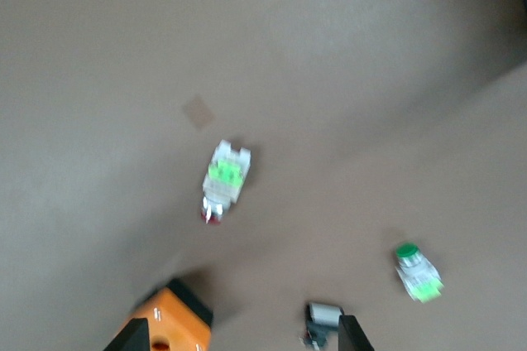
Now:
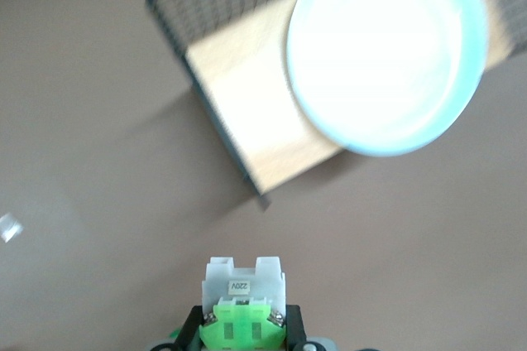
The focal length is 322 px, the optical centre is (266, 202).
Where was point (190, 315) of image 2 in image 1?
on the gripper
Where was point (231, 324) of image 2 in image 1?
moved
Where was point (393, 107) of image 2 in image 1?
out of view
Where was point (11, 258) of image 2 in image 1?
[201, 156]
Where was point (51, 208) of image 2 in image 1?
[253, 82]
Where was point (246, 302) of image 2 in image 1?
moved
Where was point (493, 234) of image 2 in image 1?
out of view
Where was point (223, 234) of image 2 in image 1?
[484, 115]
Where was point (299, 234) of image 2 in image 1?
out of view
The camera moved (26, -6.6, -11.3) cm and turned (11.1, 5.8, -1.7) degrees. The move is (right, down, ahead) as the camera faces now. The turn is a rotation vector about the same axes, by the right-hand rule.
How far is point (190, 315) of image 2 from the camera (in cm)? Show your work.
Same point in image 1: it moves with the camera, so can't triangulate
Estimated depth: about 14.9 cm
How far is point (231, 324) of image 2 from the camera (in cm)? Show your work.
Same point in image 1: it moved, so can't triangulate
Estimated depth: about 13.7 cm
